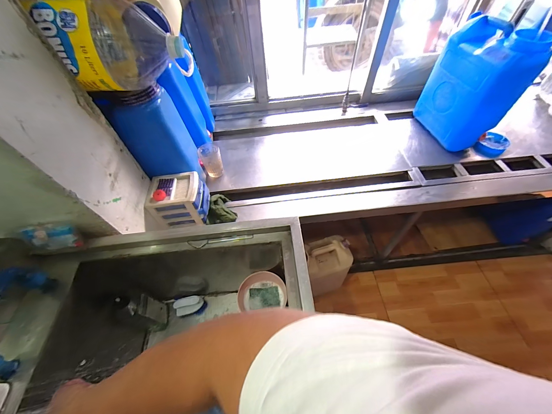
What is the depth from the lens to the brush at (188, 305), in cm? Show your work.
Opposite edges: (173, 307), (204, 299)
True size across the line of sight ≈ 11.7 cm
Size in pixels = sqrt((204 - 173)^2 + (307 - 299)^2) = 32 px
Focal length ≈ 230 px
Depth = focal length * true size / size in pixels = 230 * 11.7 / 32 = 84.1 cm
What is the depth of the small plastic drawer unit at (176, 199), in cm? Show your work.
Opposite edges: (145, 201), (209, 201)
True size across the line of sight ≈ 23.4 cm
Size in pixels = 209 - 145 = 64 px
Depth = focal length * true size / size in pixels = 230 * 23.4 / 64 = 84.1 cm
